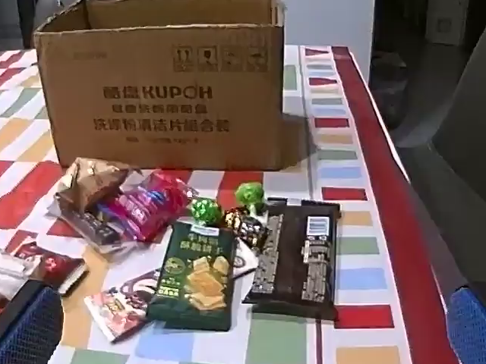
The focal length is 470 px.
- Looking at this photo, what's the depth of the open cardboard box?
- around 41.5cm
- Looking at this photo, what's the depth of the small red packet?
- around 29.1cm
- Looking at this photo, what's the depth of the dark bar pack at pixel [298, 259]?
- around 32.7cm
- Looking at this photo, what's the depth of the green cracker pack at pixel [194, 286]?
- around 30.0cm
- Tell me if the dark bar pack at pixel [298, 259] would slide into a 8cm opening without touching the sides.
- yes
